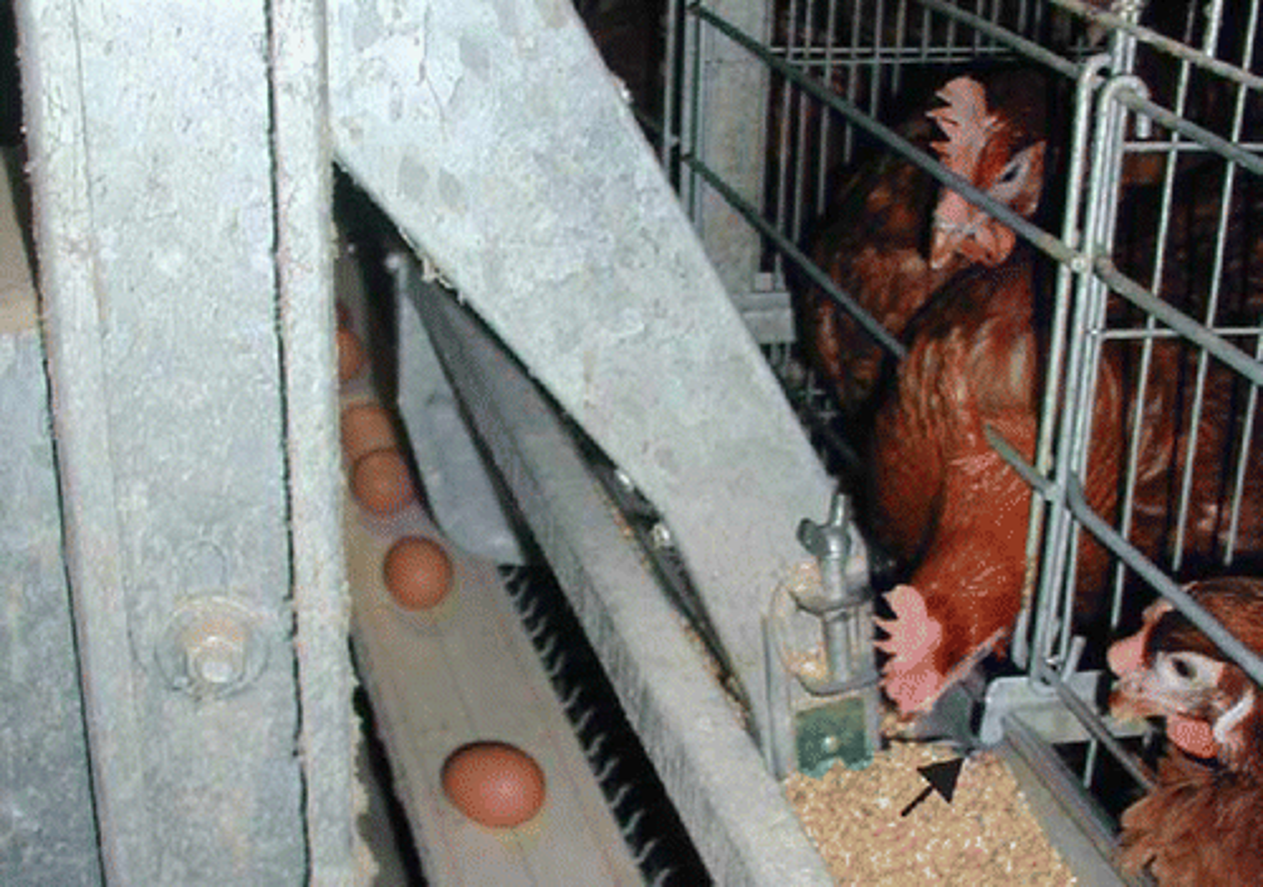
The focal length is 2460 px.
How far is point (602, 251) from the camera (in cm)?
93.5
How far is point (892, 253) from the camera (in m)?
1.662
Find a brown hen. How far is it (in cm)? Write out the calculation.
Position in the image: (923, 223)
Opposite edges: (817, 365), (1034, 72)
Apparent size = √((1034 − 817)² + (365 − 72)²) = 365 px
Actual size ≈ 24.7 cm
Depth = focal length × actual size / apparent size = 2460 × 24.7 / 365 = 166.5 cm
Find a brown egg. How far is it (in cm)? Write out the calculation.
Position in the image: (493, 784)
Opposite edges: (443, 766), (541, 799)
Apparent size = √((541 − 443)² + (799 − 766)²) = 103 px
Actual size ≈ 5.9 cm
Depth = focal length × actual size / apparent size = 2460 × 5.9 / 103 = 140.9 cm
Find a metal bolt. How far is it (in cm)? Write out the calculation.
Position in the image: (213, 648)
Opposite edges: (160, 660), (263, 635)
Apparent size = √((263 − 160)² + (660 − 635)²) = 106 px
Actual size ≈ 3.9 cm
Depth = focal length × actual size / apparent size = 2460 × 3.9 / 106 = 90.5 cm
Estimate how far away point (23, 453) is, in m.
0.910
